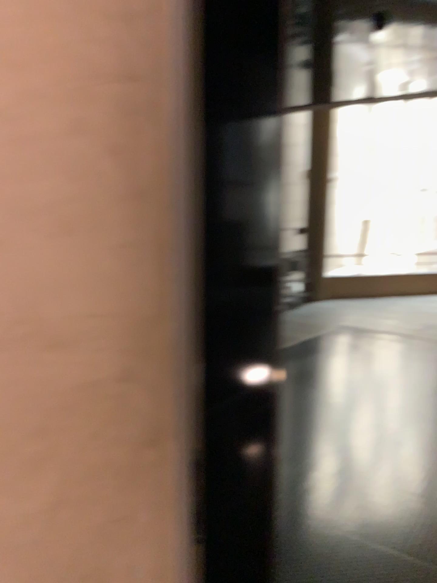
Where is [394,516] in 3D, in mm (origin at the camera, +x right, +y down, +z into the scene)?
(921, 1200, 2596)

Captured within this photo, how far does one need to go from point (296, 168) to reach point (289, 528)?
2041mm

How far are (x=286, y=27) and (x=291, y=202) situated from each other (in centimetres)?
34

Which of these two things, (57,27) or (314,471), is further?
(314,471)

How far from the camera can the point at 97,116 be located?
25.7 inches

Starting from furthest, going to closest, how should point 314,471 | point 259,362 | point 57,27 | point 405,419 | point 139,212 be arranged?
point 405,419
point 314,471
point 259,362
point 139,212
point 57,27

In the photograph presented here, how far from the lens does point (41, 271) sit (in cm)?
63

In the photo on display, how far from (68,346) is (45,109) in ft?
1.01

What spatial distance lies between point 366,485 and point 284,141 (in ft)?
8.20

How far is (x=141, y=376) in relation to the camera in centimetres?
76

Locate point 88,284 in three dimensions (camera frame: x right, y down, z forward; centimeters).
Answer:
(-18, -1, 68)

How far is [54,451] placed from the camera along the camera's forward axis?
68cm

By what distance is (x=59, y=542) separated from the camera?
707mm

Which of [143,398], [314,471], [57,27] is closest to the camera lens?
[57,27]

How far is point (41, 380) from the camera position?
65 centimetres

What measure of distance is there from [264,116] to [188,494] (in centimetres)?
72

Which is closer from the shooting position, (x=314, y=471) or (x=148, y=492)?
(x=148, y=492)

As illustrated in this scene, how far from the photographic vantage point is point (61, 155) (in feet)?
2.07

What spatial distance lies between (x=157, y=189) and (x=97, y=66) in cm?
18

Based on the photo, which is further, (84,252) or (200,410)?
(200,410)

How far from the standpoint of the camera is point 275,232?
1028 mm

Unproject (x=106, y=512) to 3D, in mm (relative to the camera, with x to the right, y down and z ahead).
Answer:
(-172, 340, 751)

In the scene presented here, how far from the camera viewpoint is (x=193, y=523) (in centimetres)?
87
